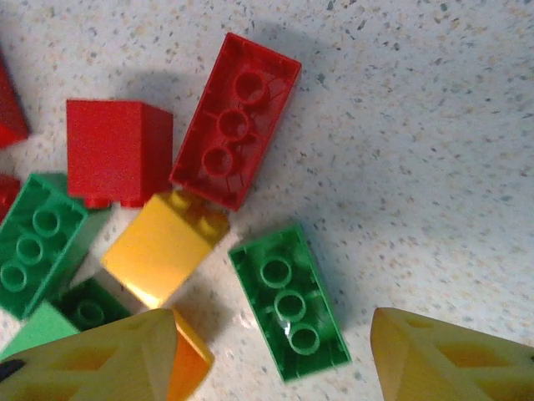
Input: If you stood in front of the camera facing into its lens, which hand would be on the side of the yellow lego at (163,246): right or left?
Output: right
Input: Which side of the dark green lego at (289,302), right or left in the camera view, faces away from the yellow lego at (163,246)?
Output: right
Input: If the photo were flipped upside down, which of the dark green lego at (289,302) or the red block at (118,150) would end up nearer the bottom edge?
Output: the red block
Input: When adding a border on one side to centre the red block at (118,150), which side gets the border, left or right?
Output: left
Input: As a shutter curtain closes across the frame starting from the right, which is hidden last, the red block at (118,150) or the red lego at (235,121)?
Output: the red block
